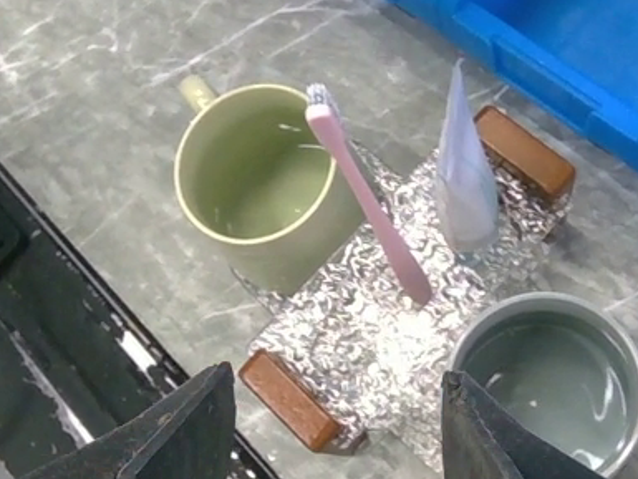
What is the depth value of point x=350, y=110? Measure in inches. 18.9 in.
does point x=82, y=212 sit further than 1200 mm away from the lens No.
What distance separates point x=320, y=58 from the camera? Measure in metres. 0.499 m.
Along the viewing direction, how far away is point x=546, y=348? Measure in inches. 14.5 in.
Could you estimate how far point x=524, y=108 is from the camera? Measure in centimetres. 44.9 cm.
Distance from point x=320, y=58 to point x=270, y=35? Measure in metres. 0.043 m.
